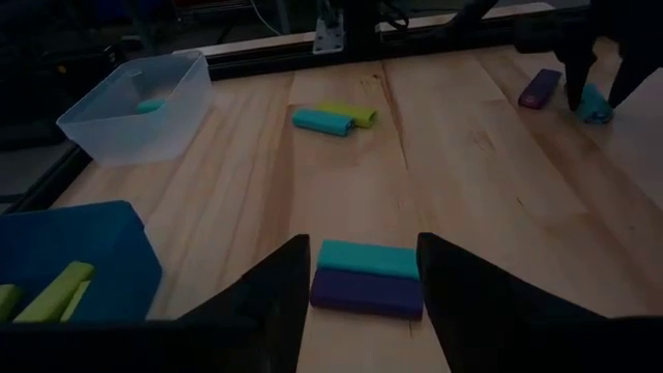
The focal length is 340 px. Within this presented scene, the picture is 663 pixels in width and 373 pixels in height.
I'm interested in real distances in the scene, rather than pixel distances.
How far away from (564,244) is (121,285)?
317 millimetres

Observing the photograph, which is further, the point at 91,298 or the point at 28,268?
the point at 28,268

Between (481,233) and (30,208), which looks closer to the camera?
(481,233)

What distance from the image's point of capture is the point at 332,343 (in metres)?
0.216

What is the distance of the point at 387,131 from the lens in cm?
38.7

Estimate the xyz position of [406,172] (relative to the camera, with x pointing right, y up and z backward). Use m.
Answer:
(0.072, 0.017, -0.330)

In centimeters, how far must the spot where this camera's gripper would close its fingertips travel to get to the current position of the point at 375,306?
12.5

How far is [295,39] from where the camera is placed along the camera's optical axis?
24.84 inches

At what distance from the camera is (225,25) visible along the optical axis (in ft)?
11.297

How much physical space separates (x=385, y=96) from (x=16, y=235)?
40.4 cm

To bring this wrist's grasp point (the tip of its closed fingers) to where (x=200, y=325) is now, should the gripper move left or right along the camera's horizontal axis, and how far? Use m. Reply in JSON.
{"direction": "left", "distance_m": 0.025}

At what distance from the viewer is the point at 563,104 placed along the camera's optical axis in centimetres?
38.2

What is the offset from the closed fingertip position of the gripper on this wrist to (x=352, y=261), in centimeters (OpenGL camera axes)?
(0.4, -3.3, -13.5)

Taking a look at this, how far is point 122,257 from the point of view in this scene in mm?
230

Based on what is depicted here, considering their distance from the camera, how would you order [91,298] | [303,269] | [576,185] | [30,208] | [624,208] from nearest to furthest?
1. [303,269]
2. [91,298]
3. [624,208]
4. [576,185]
5. [30,208]

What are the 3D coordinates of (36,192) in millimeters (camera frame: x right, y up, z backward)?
(-316, -2, -353)

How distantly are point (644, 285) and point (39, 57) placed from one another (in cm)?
269.0

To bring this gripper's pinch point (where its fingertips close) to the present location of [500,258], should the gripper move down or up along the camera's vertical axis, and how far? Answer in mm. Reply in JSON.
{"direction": "down", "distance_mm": 31}

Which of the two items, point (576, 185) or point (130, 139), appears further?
point (130, 139)

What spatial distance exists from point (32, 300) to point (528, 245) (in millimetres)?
394

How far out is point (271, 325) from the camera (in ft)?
0.206

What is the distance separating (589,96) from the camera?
362 millimetres

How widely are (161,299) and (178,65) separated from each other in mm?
374

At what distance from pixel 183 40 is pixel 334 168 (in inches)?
141.57

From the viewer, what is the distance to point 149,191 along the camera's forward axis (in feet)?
1.182

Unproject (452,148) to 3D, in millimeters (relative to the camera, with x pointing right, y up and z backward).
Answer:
(123, 43, -349)

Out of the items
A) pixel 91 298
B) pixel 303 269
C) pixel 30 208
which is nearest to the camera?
pixel 303 269
